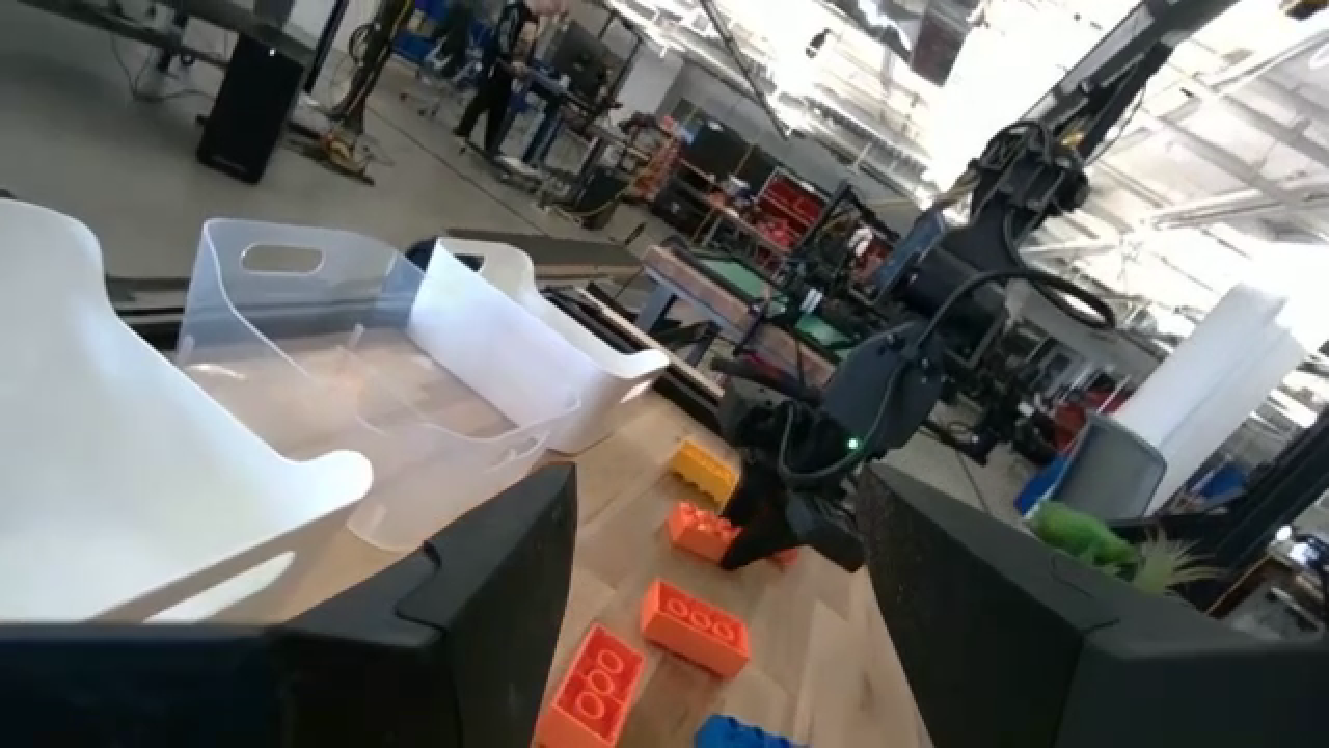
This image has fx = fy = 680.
Taking its longest dimension, the orange three-stud block located at <690, 626> measures about 6.7 centimetres.
The orange three-stud block located at <690, 626> lies at roughly 38.4 centimetres from the camera.
For the orange three-stud block located at <690, 626>, the width is 3.3 centimetres.
